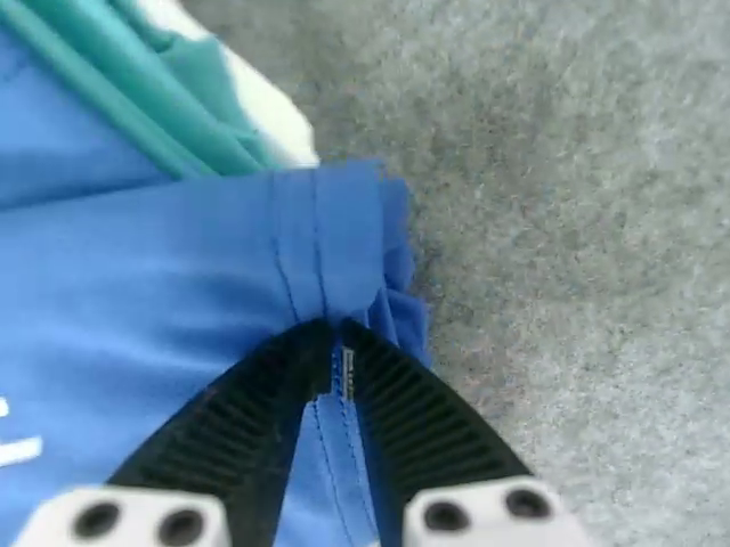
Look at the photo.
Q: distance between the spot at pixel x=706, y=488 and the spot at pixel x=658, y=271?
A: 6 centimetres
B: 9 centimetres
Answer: B
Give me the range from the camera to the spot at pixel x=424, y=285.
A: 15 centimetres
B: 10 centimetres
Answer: A
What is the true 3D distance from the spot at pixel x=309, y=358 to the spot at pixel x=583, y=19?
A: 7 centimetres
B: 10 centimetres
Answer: B
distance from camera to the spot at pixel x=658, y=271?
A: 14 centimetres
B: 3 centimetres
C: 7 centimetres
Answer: A
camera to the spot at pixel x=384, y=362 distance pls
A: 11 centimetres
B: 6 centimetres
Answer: A
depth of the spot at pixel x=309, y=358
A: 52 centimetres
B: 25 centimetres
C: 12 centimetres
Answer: C
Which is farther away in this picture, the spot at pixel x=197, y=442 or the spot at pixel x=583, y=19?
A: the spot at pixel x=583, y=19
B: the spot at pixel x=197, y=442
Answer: A
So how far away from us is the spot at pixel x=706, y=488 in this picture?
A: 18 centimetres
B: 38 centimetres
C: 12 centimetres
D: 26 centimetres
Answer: A
